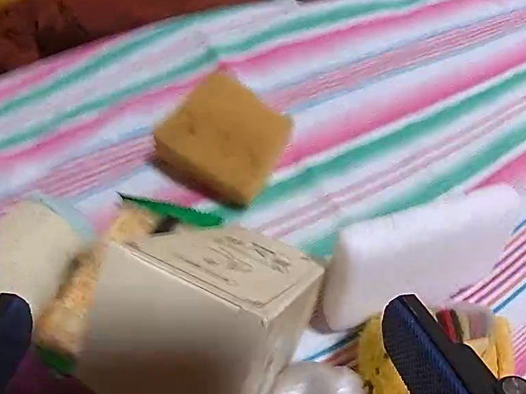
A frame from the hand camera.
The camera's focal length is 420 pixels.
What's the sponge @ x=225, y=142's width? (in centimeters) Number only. 6.6
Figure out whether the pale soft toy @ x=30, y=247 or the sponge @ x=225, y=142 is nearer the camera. pale soft toy
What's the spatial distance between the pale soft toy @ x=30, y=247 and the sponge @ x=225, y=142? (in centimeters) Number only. 11.9
